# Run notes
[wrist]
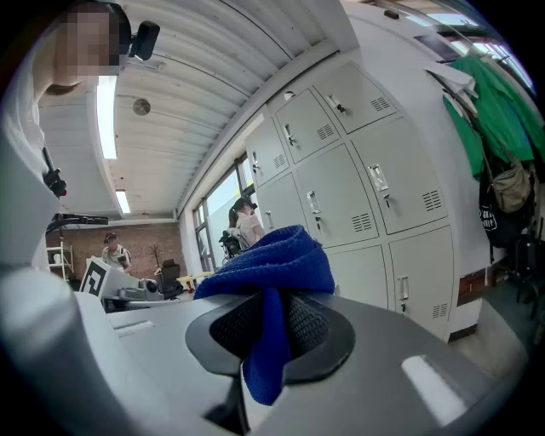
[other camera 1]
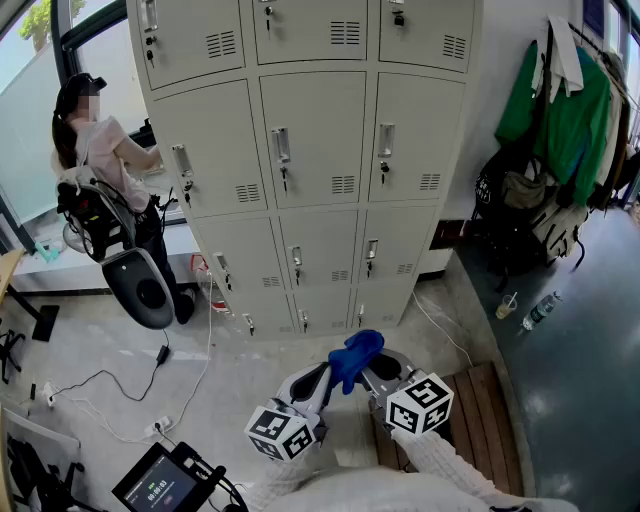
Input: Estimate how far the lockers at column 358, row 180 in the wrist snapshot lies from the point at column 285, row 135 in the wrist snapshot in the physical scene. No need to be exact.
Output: I get 476 mm.
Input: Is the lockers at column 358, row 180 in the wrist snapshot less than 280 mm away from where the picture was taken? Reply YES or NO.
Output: NO
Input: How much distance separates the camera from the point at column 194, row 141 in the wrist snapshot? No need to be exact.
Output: Depth: 1799 mm.
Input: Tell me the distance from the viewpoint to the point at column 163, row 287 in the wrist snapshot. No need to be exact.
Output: Estimated at 2149 mm.
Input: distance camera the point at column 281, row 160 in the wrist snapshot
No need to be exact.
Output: Approximately 697 mm.
